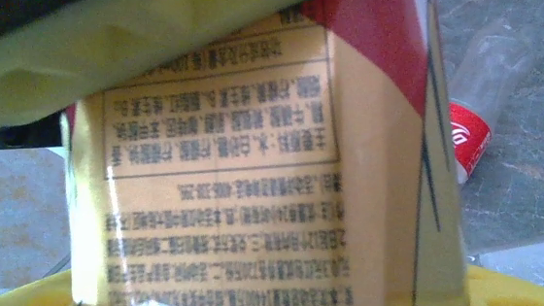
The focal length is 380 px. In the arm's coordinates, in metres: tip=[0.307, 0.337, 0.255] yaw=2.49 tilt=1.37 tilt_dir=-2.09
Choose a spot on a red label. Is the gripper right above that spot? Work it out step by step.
Red label: at (470, 130)
Where the gripper would land: (289, 272)
Error right in the image ≈ 0.065 m
Error up in the image ≈ 0.194 m
Image right, in the arm's axes = (cos(yaw), sin(yaw)) = (cos(2.49), sin(2.49)) = (-0.795, 0.606)
Image up, in the arm's axes = (-sin(yaw), cos(yaw)) = (-0.606, -0.795)
Move = error right × image right + error up × image up = 0.065 × (-0.795, 0.606) + 0.194 × (-0.606, -0.795) = (-0.169, -0.115) m
New position = tip + move = (0.307, 0.337) + (-0.169, -0.115) = (0.138, 0.222) m
Length of the move = √((-0.169)² + (-0.115)²) = 0.204 m
Lined up (within 0.02 m)? 0.204 ≥ 0.02, so no
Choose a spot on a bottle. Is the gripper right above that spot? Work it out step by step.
Bottle: at (498, 60)
Where the gripper would land: (289, 272)
Error right in the image ≈ 0.128 m
Error up in the image ≈ 0.314 m
Image right, in the arm's axes = (cos(yaw), sin(yaw)) = (cos(2.49), sin(2.49)) = (-0.795, 0.606)
Image up, in the arm's axes = (-sin(yaw), cos(yaw)) = (-0.606, -0.795)
Move = error right × image right + error up × image up = 0.128 × (-0.795, 0.606) + 0.314 × (-0.606, -0.795) = (-0.292, -0.172) m
New position = tip + move = (0.307, 0.337) + (-0.292, -0.172) = (0.015, 0.165) m
Length of the move = √((-0.292)² + (-0.172)²) = 0.339 m
Lined up (within 0.02 m)? 0.339 ≥ 0.02, so no
